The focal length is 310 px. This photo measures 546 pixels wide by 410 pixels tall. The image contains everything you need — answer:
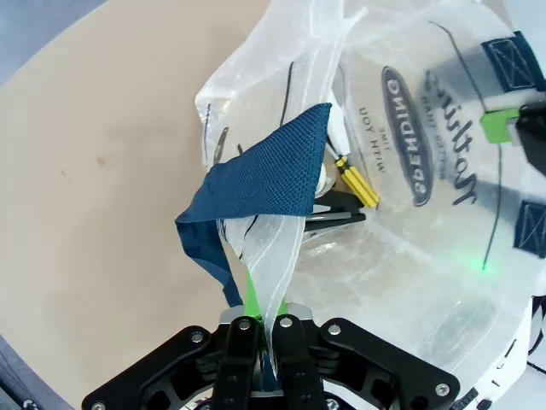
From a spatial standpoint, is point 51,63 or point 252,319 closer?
point 252,319

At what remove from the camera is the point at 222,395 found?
2.77 inches

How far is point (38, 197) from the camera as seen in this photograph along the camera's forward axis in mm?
343

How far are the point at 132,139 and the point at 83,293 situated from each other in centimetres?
23.7

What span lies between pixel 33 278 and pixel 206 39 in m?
0.42

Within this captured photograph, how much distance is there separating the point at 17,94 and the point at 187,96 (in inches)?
10.03

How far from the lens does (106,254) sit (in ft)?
1.25

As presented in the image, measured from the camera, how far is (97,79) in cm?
32.7

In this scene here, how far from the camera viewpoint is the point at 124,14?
0.31m

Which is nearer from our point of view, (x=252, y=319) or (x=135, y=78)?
(x=252, y=319)

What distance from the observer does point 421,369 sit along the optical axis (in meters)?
0.08

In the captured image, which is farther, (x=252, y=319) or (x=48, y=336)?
(x=48, y=336)

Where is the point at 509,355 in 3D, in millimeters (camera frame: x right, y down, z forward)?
(824, 508, 756)

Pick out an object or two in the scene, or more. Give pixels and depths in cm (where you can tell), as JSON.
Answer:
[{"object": "blue strap", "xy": [273, 171], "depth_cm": 10.9}, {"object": "oval logo", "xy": [411, 137]}]

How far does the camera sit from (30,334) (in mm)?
378

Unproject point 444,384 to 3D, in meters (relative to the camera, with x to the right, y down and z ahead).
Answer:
(0.050, 0.051, 0.070)

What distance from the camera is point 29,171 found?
13.06 inches

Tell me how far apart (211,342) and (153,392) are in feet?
0.09
